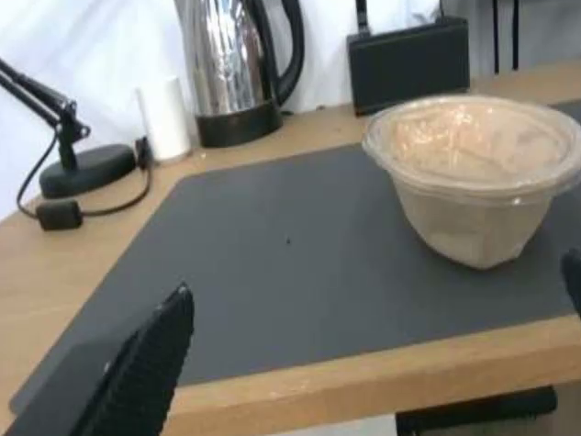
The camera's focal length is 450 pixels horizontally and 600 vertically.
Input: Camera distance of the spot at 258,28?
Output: About 76.0 cm.
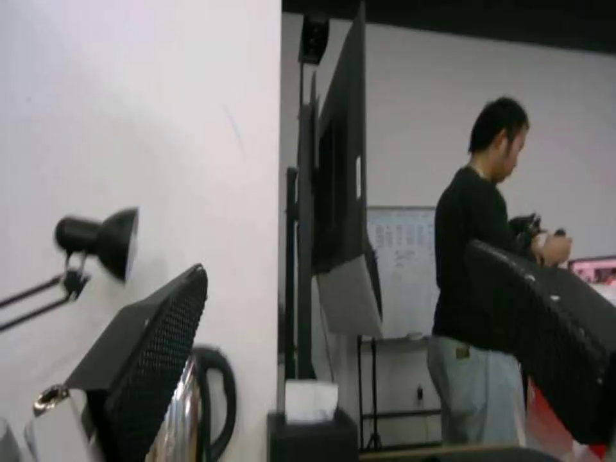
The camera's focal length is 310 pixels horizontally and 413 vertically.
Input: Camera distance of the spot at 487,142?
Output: About 130.1 cm.
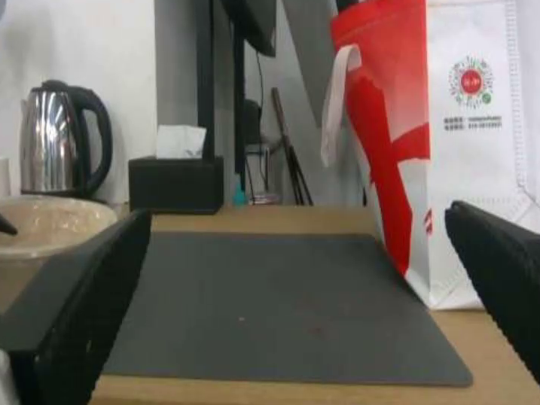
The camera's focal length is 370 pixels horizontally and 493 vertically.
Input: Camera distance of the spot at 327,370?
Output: About 30.3 cm.
